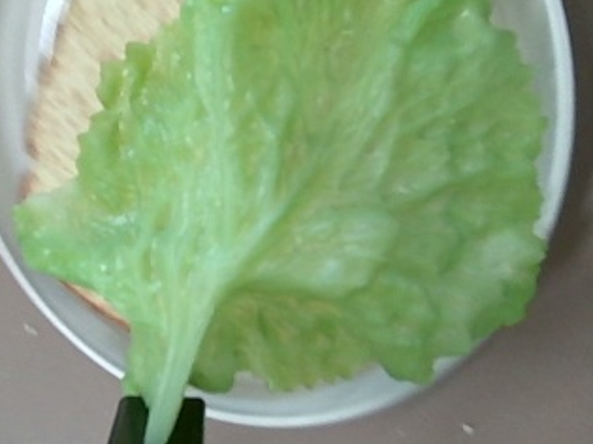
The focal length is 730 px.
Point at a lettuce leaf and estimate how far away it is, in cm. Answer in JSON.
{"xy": [298, 204], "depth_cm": 13.3}
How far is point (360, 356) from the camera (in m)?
0.149
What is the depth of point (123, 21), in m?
0.223
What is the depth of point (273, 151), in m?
0.131
